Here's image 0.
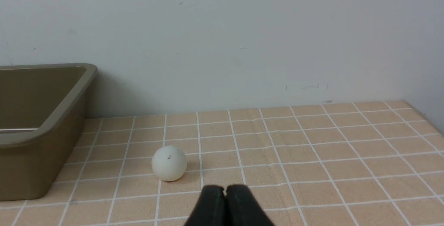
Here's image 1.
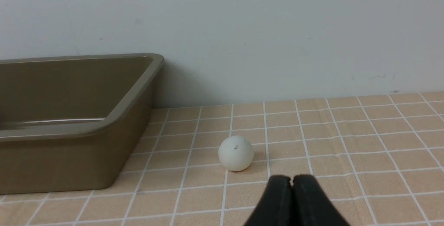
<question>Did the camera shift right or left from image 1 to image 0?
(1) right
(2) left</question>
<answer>(1) right</answer>
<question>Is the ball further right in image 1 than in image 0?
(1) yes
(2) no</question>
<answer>(1) yes</answer>
